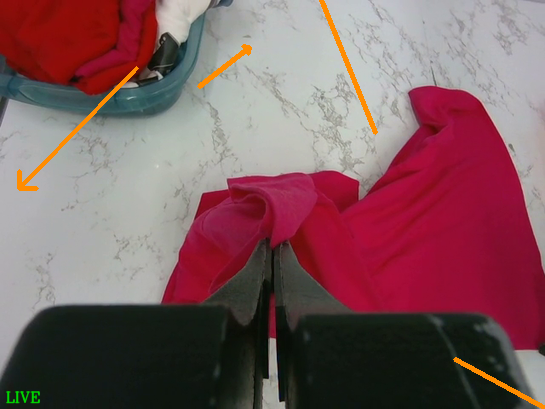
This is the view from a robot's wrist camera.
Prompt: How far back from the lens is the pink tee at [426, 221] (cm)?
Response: Around 42.0 cm.

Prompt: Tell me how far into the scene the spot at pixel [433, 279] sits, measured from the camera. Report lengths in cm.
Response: 40.6 cm.

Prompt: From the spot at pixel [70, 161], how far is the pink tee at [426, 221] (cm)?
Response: About 44.3 cm, straight-line.

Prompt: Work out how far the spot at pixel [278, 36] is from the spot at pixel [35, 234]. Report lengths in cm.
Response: Straight line: 41.7 cm.

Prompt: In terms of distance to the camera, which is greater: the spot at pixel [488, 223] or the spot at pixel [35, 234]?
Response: The spot at pixel [488, 223] is farther.

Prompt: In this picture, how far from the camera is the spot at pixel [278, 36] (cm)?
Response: Its depth is about 50.1 cm.

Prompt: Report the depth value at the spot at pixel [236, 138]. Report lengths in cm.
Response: 43.7 cm from the camera.

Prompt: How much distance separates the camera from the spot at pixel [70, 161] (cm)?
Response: Estimated at 39.6 cm.

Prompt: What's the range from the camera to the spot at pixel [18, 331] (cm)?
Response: Roughly 33.4 cm.

